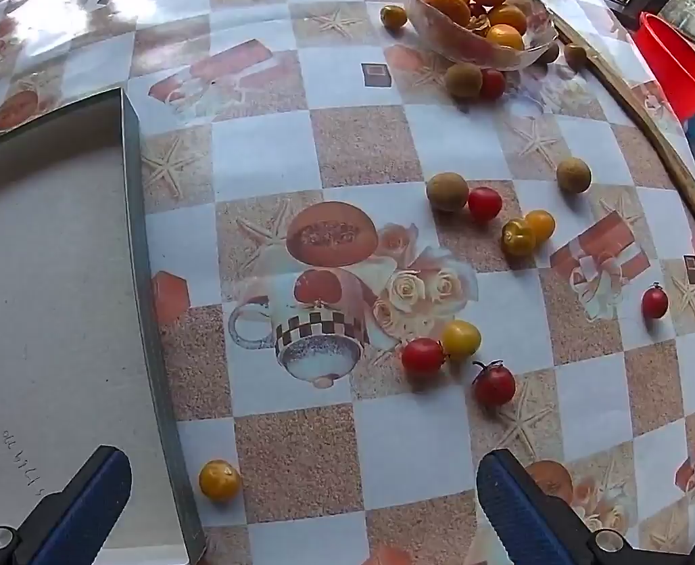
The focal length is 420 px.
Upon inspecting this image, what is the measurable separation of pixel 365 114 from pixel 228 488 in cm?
25.0

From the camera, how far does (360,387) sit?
8.91 inches

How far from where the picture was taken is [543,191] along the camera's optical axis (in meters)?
0.274

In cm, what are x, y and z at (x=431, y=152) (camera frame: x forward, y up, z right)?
(27.1, 8.9, 5.8)

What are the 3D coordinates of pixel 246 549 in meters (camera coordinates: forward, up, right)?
(0.193, -0.148, -0.054)

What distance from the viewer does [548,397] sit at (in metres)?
0.236

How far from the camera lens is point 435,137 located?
0.275 metres

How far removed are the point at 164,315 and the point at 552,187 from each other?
0.278m

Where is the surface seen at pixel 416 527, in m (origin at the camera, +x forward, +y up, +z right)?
(0.206, -0.137, 0.043)

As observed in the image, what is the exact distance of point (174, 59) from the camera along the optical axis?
27.6 centimetres

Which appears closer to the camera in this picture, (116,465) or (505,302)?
(116,465)

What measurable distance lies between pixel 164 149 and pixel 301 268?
0.419 feet

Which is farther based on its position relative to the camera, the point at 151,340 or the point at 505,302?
the point at 505,302

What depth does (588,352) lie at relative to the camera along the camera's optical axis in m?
0.246

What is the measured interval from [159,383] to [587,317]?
271 mm

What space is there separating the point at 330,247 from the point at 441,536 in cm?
18.3

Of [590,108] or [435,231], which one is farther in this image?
[590,108]

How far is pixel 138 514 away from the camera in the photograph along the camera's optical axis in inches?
7.45

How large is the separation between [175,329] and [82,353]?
2.42 inches

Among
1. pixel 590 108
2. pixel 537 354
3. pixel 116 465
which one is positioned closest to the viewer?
pixel 116 465

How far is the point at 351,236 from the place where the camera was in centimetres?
24.9

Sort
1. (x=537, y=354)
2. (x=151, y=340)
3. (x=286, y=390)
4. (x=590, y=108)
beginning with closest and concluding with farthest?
(x=151, y=340) → (x=286, y=390) → (x=537, y=354) → (x=590, y=108)

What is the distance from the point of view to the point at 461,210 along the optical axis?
262 mm
